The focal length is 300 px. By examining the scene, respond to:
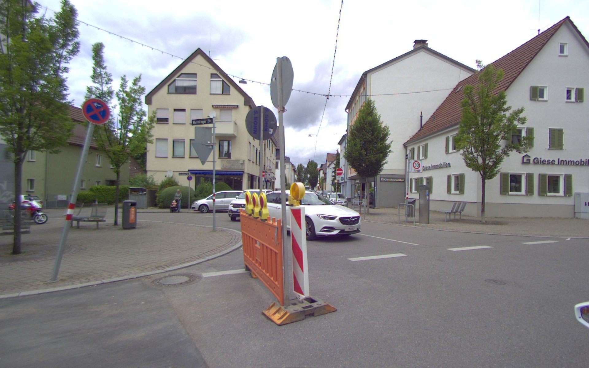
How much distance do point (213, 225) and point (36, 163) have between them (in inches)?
1053

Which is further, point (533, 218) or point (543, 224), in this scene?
point (533, 218)

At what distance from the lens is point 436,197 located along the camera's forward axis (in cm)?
2119

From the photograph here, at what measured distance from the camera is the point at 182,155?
2928 cm

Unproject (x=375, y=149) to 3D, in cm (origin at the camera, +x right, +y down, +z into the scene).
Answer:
(480, -215, 1831)

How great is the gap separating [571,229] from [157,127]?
3067cm

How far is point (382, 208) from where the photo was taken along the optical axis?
2262cm

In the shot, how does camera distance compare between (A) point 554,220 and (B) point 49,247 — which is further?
(A) point 554,220

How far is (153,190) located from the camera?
28.0 m

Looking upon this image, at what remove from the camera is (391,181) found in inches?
1066

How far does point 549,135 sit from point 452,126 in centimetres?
496

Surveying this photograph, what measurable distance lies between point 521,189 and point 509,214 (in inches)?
60.0

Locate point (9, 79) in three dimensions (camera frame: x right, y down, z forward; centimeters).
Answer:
(-573, -204, 603)

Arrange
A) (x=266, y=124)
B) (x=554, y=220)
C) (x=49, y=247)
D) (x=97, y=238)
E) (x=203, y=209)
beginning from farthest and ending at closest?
1. (x=203, y=209)
2. (x=554, y=220)
3. (x=97, y=238)
4. (x=49, y=247)
5. (x=266, y=124)

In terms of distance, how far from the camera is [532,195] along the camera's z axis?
17.2 metres

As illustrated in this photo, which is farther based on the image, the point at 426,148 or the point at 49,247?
the point at 426,148

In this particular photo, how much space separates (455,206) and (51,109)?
53.7 feet

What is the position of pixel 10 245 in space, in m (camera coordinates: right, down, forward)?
(-6.93, 1.39, 7.31)

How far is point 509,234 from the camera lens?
10118 mm

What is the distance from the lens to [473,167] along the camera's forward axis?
14.7m

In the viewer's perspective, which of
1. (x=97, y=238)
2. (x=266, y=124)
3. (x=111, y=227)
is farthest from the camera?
(x=111, y=227)

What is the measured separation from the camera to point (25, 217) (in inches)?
303

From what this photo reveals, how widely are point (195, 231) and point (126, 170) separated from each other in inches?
1351
